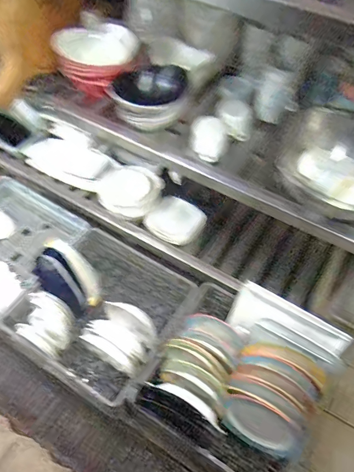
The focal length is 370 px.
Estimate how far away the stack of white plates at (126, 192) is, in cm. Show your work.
Opposite edges: (96, 190), (162, 190)
Actual span ≈ 25.9 cm
Span in pixels = 162 - 96 = 66 px
Distance = focal length * actual span / span in pixels = 370 * 25.9 / 66 = 145.2 cm
